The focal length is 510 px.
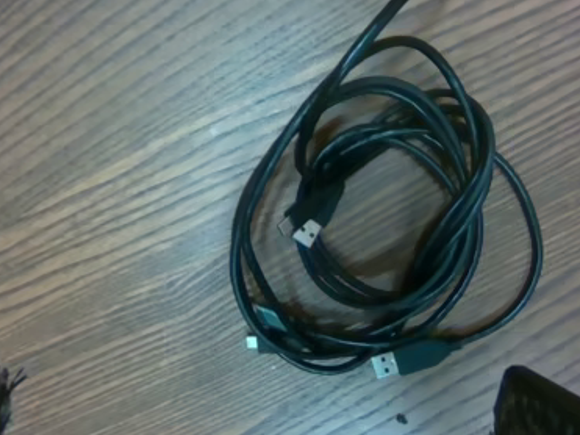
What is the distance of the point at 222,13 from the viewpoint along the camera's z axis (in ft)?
0.875

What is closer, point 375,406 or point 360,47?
point 360,47

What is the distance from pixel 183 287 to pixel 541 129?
0.209 meters

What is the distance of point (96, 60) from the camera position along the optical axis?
27.1 centimetres

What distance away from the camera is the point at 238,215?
26.7 cm

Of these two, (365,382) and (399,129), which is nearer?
(399,129)

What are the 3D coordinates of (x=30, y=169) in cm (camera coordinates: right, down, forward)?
(-14.7, -2.7, 27.8)

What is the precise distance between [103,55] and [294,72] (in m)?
0.105

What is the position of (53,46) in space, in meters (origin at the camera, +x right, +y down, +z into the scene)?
(-0.131, -0.095, 0.270)

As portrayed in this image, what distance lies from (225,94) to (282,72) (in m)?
0.032

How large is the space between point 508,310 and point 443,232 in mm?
67

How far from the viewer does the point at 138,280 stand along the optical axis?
0.929ft

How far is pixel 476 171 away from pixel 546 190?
0.058 metres

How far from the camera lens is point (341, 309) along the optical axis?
0.282 m

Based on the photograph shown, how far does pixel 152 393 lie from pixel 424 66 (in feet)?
0.772

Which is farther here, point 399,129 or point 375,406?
point 375,406

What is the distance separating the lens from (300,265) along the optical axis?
0.919 feet

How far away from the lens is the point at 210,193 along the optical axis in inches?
10.91

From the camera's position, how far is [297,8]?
0.872ft

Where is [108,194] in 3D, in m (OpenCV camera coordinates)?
(-0.102, -0.013, 0.278)

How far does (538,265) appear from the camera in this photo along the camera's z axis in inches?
10.78
